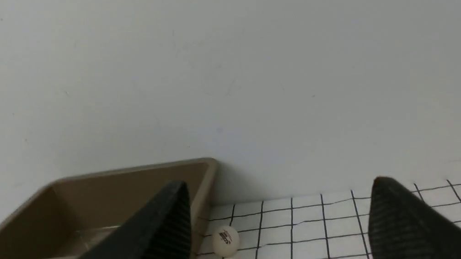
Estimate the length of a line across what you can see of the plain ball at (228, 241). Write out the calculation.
Actual span ≈ 3.6 cm
Edge pixels: (212, 241), (239, 241)
Apparent span = 239 − 212 = 27 px
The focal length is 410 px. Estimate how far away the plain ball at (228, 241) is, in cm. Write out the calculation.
Distance = focal length × actual span ÷ apparent span = 410 × 3.6 ÷ 27 = 54.7 cm
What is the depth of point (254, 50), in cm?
59.3
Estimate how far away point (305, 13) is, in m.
0.57
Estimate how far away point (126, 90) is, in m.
0.63
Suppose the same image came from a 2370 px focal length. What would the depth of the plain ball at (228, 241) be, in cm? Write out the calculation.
Distance = focal length × actual span ÷ apparent span = 2370 × 3.6 ÷ 27 = 316.0 cm
